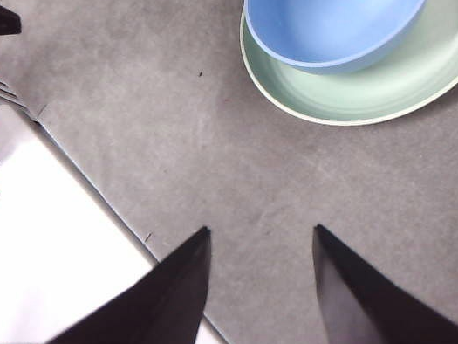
[INFO] axial distance tip to the green plate at x=455, y=30 (centimeters): 19
[INFO] fingertips → the blue bowl at x=333, y=2 (centimeters): 27
[INFO] planar fingertip move to the green plate at x=455, y=30 (centimeters): 14 right, 5 up
